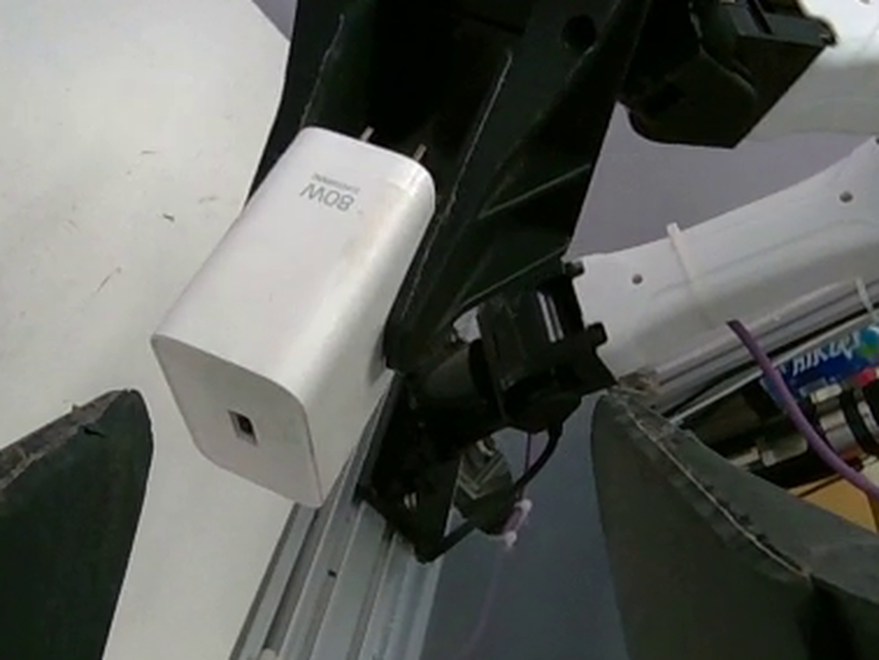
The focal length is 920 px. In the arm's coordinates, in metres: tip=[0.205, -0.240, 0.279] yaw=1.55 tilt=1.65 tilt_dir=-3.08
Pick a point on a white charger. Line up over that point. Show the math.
White charger: pixel (268, 338)
Spot straight below the gripper: (313, 446)
Gap right in the picture ~ -0.015 m
Gap up in the picture ~ 0.012 m
Picture right, in the arm's axes = (cos(yaw), sin(yaw)) = (cos(1.55), sin(1.55)) = (0.021, 1.000)
Picture up, in the arm's axes = (-sin(yaw), cos(yaw)) = (-1.000, 0.021)
Move = gap right * picture right + gap up * picture up = -0.015 * (0.021, 1.000) + 0.012 * (-1.000, 0.021) = (-0.012, -0.015) m
Target = tip + move = (0.205, -0.240) + (-0.012, -0.015) = (0.193, -0.255) m
Distance to move = sqrt((-0.012)**2 + (-0.015)**2) = 0.019 m
Lined up before the move (within 0.02 m)? 0.019 < 0.02, so yes
